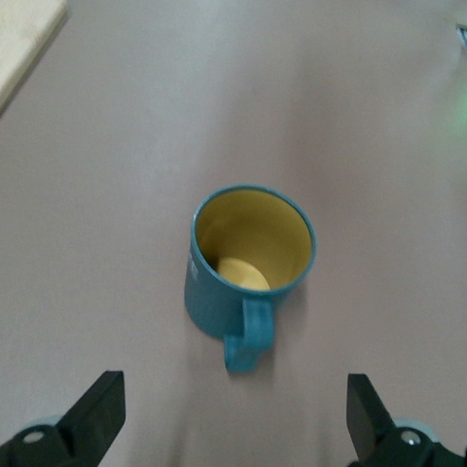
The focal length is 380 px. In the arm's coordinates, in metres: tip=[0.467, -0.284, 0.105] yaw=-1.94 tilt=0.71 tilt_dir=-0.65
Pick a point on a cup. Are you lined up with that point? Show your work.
Cup: pixel (249, 272)
Where the gripper would land if it went straight down: (208, 419)
Gap right in the picture ≈ 0.028 m
Gap up in the picture ≈ 0.116 m
Picture right, in the arm's axes = (cos(yaw), sin(yaw)) = (cos(-1.94), sin(-1.94)) = (-0.361, -0.933)
Picture up, in the arm's axes = (-sin(yaw), cos(yaw)) = (0.933, -0.361)
Move = gap right * picture right + gap up * picture up = 0.028 * (-0.361, -0.933) + 0.116 * (0.933, -0.361) = (0.098, -0.068) m
Goal = tip + move = (0.467, -0.284) + (0.098, -0.068) = (0.565, -0.352) m
Distance to move = sqrt(0.098^2 + (-0.068)^2) = 0.119 m
Lined up (within 0.02 m)? 0.119 >= 0.02, so no
